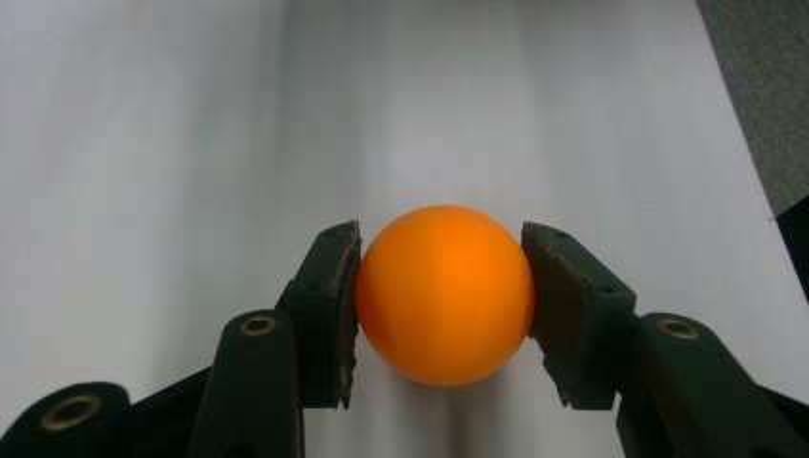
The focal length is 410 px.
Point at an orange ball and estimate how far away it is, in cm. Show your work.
Location: (445, 283)
Endpoints: (444, 207), (444, 384)
Apparent size = 384 - 207 = 177 px
Physical size ~ 3.5 cm
Depth = focal length * physical size / apparent size = 410 * 3.5 / 177 = 8.1 cm
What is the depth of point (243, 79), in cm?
15.9
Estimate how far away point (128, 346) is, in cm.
13.0
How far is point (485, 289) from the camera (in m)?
0.074
